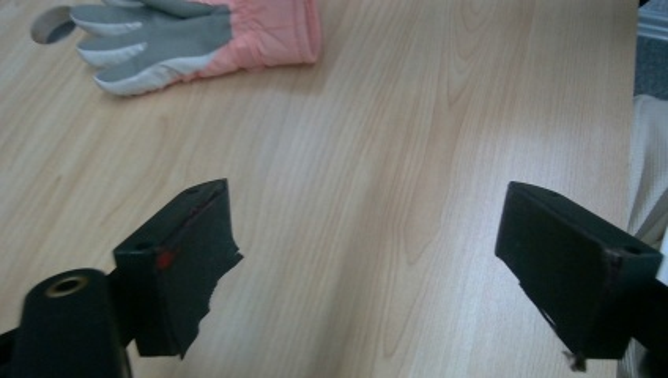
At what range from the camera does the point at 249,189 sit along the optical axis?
0.256m

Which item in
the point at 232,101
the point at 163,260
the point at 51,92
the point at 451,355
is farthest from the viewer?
the point at 51,92

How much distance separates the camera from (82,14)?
0.970 ft

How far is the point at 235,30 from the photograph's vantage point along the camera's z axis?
265mm

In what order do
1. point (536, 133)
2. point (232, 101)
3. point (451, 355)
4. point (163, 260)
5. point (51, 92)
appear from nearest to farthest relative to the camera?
point (163, 260), point (451, 355), point (536, 133), point (232, 101), point (51, 92)

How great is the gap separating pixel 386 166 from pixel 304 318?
0.120 metres

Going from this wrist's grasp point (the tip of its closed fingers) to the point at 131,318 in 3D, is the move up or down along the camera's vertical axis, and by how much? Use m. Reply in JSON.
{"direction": "down", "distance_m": 0.019}

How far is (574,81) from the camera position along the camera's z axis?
262mm

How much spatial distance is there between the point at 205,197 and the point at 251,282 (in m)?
0.157

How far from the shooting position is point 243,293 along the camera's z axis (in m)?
0.230

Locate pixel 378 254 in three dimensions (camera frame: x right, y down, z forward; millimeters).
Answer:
(30, 44, 230)

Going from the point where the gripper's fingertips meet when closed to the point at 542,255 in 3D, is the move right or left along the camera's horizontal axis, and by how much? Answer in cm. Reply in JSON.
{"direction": "right", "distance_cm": 3.9}

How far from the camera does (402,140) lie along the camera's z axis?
258 millimetres

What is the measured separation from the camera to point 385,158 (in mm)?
254

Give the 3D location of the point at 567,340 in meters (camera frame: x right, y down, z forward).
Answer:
(0.051, 0.033, 0.073)

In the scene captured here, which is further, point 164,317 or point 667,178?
point 667,178

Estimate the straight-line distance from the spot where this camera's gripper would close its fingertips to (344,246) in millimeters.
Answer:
125

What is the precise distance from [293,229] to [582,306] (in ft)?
0.624

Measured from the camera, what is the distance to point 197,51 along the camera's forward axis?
0.892 feet

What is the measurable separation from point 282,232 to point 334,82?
5.14 inches

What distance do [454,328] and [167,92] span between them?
29.0cm

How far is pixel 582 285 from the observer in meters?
0.069

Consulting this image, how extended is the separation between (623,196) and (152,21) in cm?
38.1

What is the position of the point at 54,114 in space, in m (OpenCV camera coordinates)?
(-0.247, -0.067, 0.300)

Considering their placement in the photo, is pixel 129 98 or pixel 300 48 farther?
pixel 129 98

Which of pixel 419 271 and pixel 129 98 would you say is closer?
pixel 419 271

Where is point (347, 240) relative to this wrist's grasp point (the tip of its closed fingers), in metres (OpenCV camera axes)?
(0.000, 0.028, 0.122)
